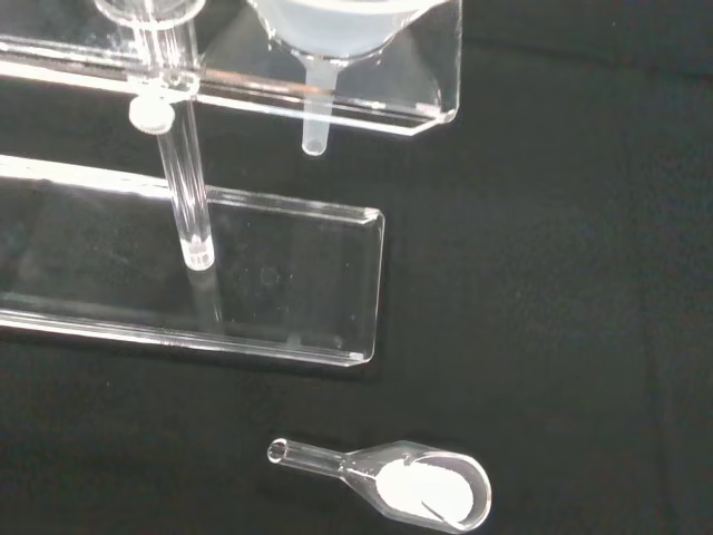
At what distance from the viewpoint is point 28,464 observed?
0.314 m

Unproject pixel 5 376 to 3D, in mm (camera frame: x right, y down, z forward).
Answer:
(-171, 52, 331)

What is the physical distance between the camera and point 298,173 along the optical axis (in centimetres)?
41.1

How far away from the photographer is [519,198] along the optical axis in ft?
1.392

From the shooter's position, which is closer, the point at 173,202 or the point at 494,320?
the point at 173,202

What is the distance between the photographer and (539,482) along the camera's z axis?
34.3cm

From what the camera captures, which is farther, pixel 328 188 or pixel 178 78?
pixel 328 188

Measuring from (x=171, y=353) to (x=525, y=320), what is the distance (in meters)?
0.193

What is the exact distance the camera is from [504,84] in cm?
46.9

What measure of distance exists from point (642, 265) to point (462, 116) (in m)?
0.147

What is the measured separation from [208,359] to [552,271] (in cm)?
20.3

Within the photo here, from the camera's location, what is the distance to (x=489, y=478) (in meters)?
0.340

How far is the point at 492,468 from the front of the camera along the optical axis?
343mm

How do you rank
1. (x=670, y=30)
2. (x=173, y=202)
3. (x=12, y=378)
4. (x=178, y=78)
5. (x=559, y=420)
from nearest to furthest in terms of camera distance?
(x=178, y=78)
(x=173, y=202)
(x=12, y=378)
(x=559, y=420)
(x=670, y=30)

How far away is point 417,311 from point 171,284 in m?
0.134

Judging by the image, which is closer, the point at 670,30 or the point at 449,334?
the point at 449,334

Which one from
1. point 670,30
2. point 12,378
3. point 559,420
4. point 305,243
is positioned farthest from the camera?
point 670,30

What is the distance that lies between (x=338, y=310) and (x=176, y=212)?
0.342 feet

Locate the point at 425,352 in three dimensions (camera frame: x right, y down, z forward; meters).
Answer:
(0.035, 0.046, 0.367)

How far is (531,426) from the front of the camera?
0.356 m

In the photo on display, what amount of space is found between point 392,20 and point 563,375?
24.8 cm

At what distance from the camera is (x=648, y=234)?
42.5 cm

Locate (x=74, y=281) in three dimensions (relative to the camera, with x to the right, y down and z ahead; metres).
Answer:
(-0.149, 0.007, 0.358)
